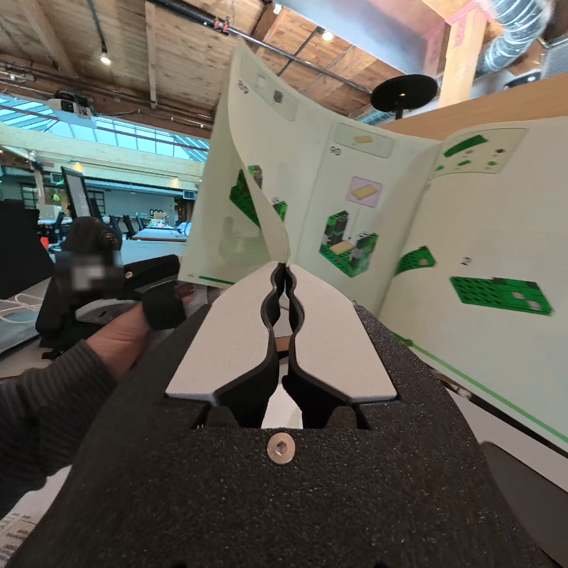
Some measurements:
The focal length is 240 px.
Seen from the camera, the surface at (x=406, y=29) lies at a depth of 2.01 metres.
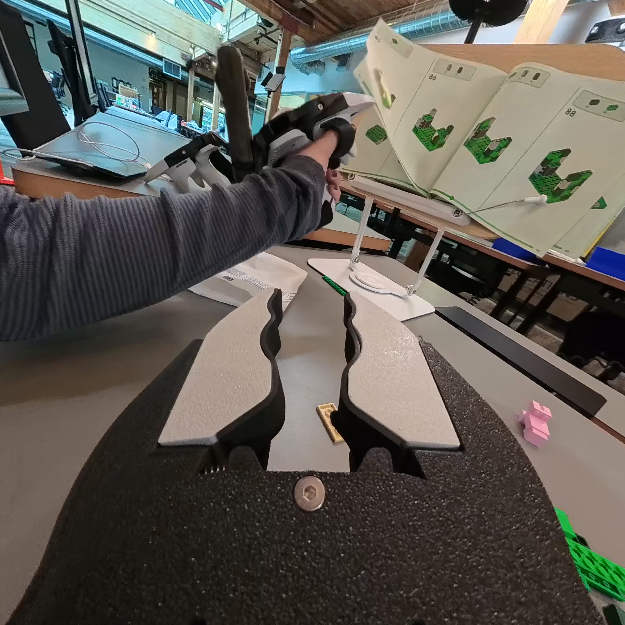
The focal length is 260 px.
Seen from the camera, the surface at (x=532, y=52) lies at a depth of 0.34 metres.
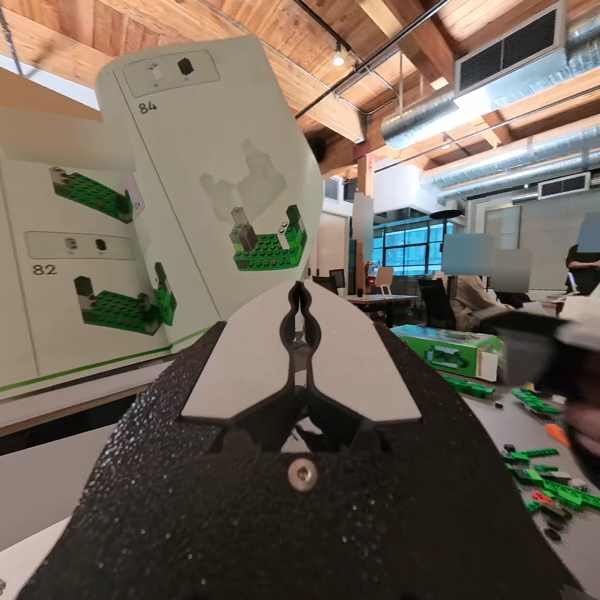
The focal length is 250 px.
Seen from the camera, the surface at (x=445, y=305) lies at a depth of 2.15 metres.
